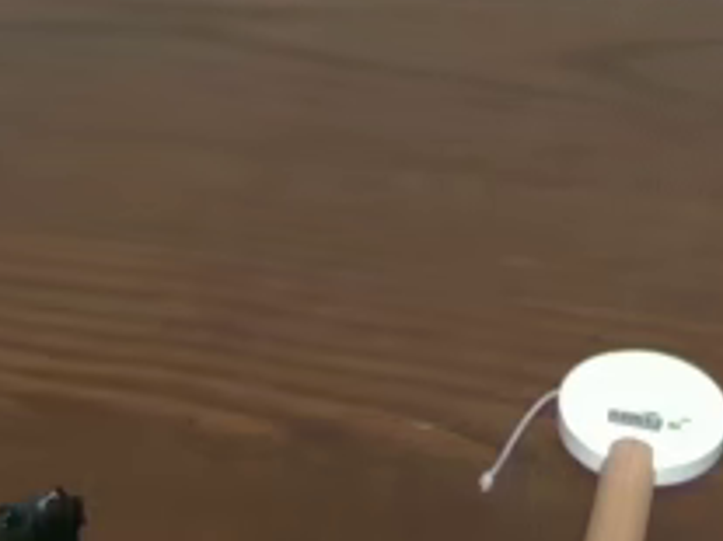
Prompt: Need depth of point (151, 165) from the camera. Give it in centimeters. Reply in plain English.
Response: Point (151, 165) is at a depth of 46.3 centimeters.

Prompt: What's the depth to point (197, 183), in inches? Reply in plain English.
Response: The distance from the camera to point (197, 183) is 17.8 inches.

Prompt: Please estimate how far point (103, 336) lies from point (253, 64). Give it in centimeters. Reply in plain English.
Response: Going straight from point (103, 336) to point (253, 64) covers 18.4 centimeters.

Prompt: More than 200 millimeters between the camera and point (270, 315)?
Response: yes

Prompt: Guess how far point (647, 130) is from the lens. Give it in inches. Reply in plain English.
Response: Point (647, 130) lies at roughly 18.3 inches from the camera.

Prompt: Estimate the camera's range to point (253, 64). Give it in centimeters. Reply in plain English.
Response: The z-distance from the camera to point (253, 64) is 52.6 centimeters.

